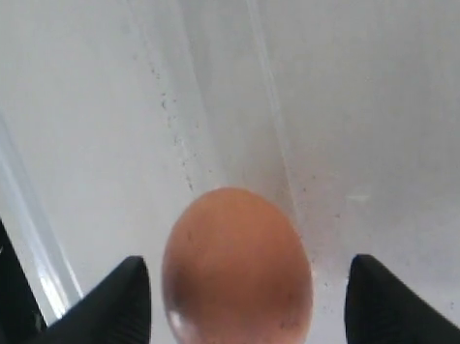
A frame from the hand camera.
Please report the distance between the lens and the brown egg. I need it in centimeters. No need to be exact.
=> 11
